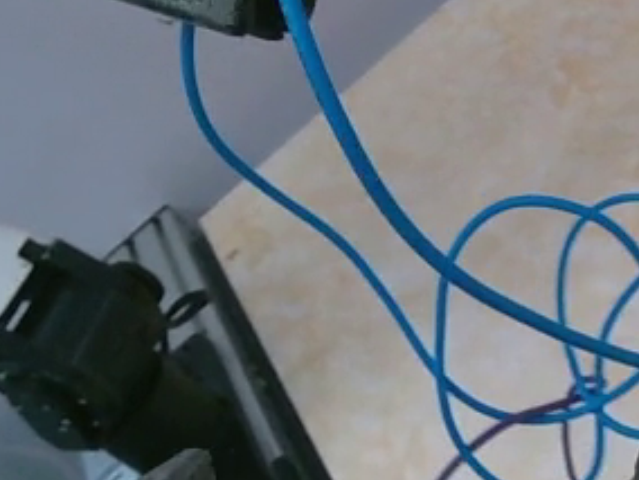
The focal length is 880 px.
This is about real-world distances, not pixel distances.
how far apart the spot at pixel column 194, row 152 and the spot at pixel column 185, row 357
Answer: About 23.1 cm apart.
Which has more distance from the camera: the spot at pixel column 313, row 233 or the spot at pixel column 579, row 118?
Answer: Probably the spot at pixel column 313, row 233.
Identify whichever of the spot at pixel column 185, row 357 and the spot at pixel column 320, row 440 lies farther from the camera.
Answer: The spot at pixel column 185, row 357 sits farther back.
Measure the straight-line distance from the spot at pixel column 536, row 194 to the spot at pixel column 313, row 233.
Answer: Around 18.1 cm.
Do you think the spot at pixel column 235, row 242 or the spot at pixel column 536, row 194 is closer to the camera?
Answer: Closer: the spot at pixel column 536, row 194
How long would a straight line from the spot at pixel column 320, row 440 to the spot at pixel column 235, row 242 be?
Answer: Straight line: 24.2 cm.
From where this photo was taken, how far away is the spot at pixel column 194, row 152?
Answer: It's 78.3 cm away.
